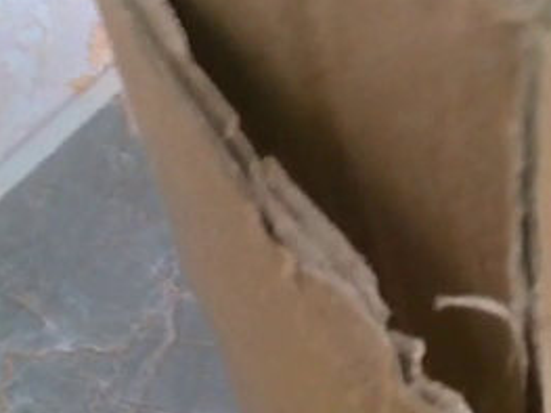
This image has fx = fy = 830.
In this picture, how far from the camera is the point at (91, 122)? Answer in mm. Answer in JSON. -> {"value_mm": 294}
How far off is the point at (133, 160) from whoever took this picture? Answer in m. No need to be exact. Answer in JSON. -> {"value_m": 0.28}
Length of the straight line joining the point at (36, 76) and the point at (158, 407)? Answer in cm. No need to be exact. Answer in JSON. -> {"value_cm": 14}
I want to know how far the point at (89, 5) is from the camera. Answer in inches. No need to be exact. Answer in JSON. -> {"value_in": 12}
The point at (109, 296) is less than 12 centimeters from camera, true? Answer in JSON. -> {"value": false}
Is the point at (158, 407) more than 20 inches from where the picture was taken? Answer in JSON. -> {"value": false}
